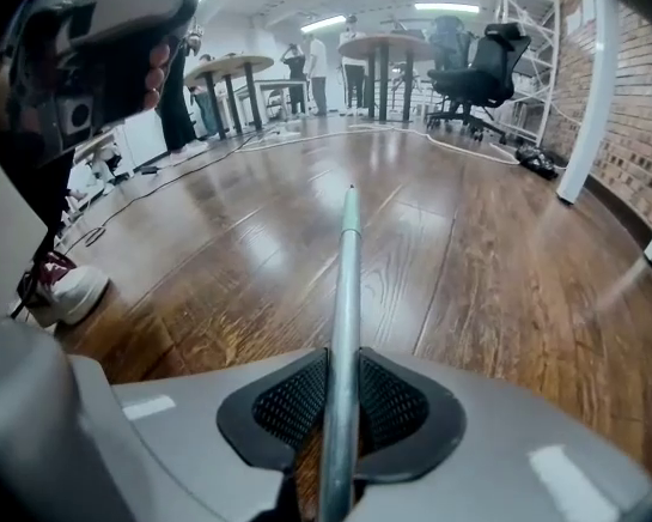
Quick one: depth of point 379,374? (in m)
About 0.080 m.
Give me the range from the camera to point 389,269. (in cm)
16.6 cm, roughly.
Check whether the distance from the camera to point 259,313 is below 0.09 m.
No.
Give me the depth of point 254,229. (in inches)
Maybe 9.5 in.
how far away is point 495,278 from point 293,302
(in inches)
approx 8.0 in
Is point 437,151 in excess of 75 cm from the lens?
No.
